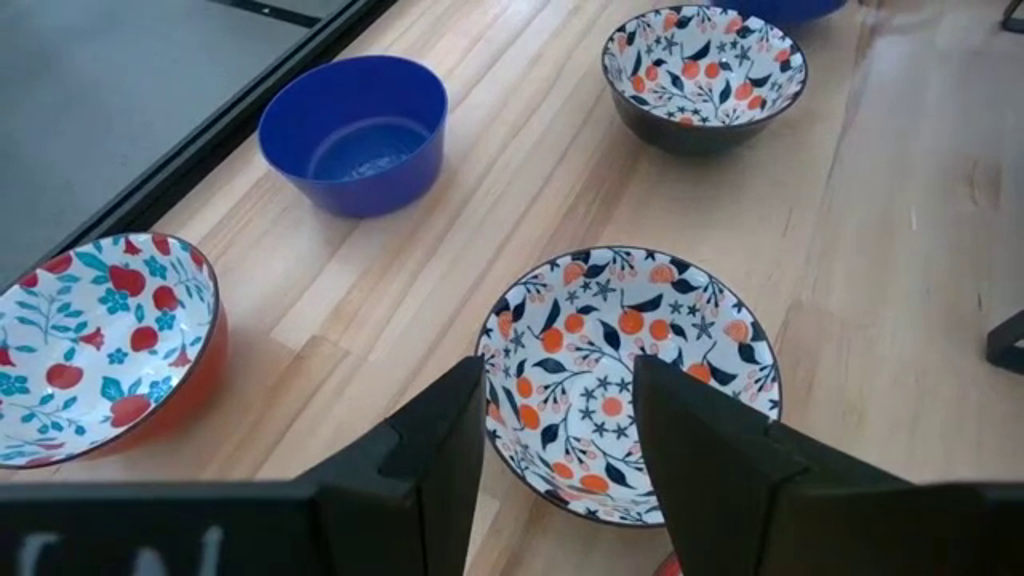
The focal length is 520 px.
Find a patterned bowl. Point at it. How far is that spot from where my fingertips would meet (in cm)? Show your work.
Where the fingertips would meet: pixel (564, 383), depth ≈ 11.0 cm
Patterned bowl: pixel (706, 69), depth ≈ 35.2 cm
Ahead = object depth - fingertip depth = 35.2 - 11.0 = 24.2 cm
Right of the fingertips ≈ 12.0 cm
Down from the fingertips ≈ -17.2 cm
Straight-line distance = √(ahead² + right² + down²) = √(24.2² + 12.0² + (-17.2)²) = 32.0 cm
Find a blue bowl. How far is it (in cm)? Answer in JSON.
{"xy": [354, 120], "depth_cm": 37.3}
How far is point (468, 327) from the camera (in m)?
0.29
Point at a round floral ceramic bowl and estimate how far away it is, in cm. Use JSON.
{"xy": [613, 303], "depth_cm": 25.4}
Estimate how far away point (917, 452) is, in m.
0.23
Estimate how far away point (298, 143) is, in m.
0.35
